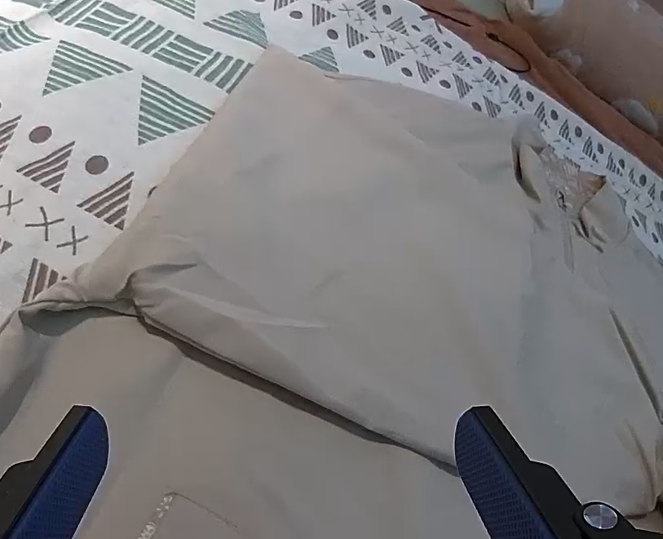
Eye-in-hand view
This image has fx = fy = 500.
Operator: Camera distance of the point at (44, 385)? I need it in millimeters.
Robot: Somewhere near 186 millimeters.
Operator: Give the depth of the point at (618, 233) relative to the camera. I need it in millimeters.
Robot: Roughly 512 millimeters.
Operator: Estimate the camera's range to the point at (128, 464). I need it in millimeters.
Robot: That's 187 millimeters.
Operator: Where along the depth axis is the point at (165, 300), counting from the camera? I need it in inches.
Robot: It's 8.8 inches away.
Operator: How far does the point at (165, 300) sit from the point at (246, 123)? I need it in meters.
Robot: 0.167 meters or so.
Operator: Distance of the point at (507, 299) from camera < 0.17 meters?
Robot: No.
